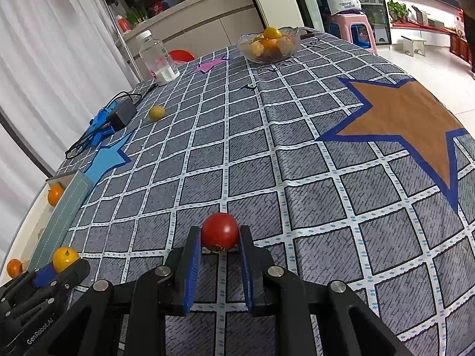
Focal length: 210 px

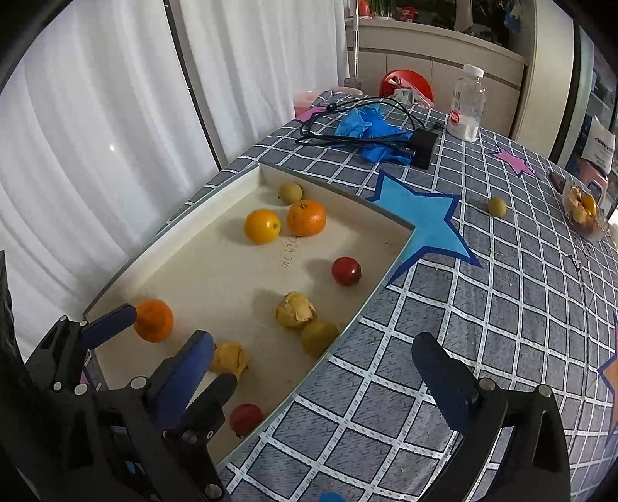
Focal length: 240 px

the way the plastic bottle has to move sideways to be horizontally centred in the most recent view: left.
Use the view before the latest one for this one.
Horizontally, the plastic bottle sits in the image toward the left.
